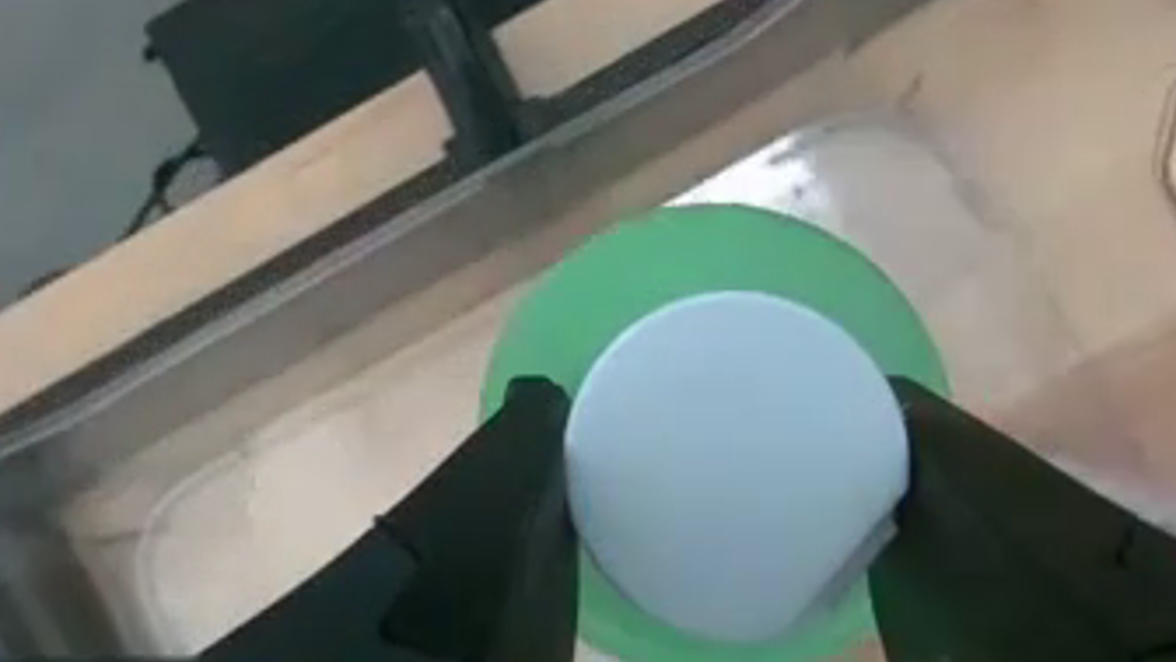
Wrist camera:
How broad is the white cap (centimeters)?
2.7

